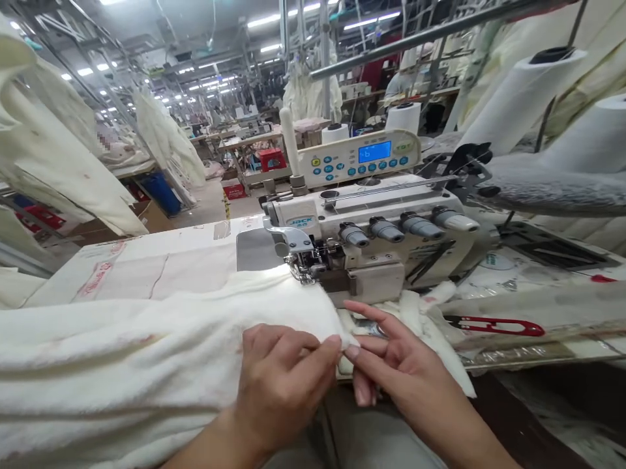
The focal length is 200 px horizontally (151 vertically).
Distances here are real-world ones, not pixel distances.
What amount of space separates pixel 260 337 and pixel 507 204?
409 millimetres

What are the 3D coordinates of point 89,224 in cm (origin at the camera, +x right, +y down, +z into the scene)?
(-187.4, -10.7, 128.6)

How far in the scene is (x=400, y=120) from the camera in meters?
0.47

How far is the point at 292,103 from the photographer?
7.400ft

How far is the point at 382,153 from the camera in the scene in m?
0.29

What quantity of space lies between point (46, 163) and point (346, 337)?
32.43 inches

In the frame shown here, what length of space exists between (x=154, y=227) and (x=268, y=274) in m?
1.72

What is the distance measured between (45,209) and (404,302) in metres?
6.32

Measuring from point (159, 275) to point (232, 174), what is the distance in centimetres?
232.8

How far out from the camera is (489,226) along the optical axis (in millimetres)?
368

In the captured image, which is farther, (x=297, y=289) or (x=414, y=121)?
(x=414, y=121)

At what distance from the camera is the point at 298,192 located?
24.5cm

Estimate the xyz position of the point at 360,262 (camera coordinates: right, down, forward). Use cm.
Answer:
(5.7, 4.8, 29.4)

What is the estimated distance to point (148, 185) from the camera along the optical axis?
1844 mm

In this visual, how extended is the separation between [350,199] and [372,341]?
0.19 metres

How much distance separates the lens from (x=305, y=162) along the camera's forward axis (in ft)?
0.88

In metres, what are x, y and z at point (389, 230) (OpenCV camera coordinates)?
(0.074, -0.005, 0.241)

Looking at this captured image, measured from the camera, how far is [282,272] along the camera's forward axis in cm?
28.4

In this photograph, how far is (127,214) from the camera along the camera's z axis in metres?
0.57
